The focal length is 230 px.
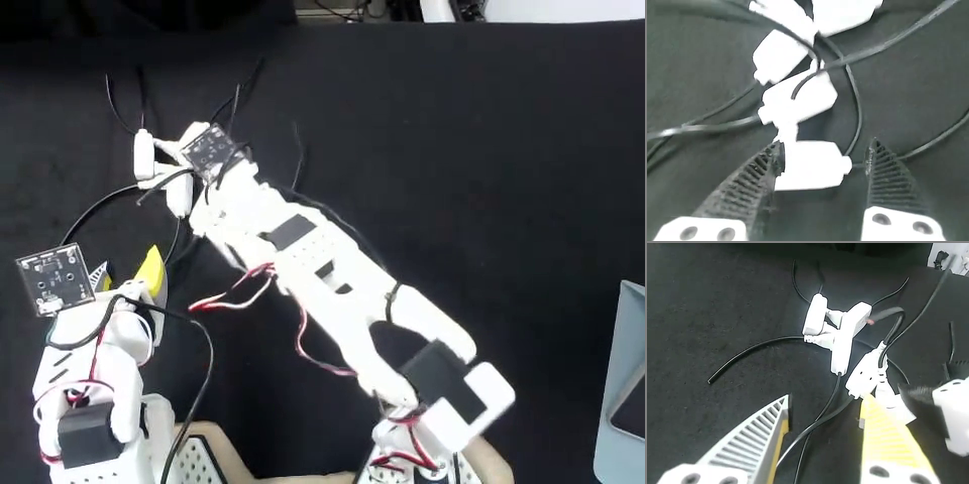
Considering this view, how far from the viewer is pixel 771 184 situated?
4.06 inches

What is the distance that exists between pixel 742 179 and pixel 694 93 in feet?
0.378

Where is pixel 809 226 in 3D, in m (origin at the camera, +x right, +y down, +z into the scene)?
(0.003, 0.080, 0.168)

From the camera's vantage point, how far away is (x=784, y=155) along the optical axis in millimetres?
124

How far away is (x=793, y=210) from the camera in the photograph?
170mm

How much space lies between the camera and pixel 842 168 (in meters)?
0.153

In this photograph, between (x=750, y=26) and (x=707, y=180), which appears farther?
(x=750, y=26)

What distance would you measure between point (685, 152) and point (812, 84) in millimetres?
109

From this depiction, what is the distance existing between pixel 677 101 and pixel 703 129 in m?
0.032

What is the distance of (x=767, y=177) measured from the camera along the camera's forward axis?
0.326 feet

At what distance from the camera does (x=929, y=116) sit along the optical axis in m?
0.187

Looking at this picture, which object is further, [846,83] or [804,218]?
[846,83]

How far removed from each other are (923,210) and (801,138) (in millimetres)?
109

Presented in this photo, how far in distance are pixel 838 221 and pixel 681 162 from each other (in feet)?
0.410

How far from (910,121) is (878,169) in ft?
0.326

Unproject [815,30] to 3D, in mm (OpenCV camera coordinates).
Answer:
(8, -67, 177)

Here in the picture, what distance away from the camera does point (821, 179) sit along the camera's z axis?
15.0 cm

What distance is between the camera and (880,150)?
0.118 metres

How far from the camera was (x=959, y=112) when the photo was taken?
0.620 feet

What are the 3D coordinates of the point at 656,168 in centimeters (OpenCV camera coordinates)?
(-11.1, 3.8, 17.2)

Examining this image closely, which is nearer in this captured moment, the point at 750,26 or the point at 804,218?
the point at 804,218
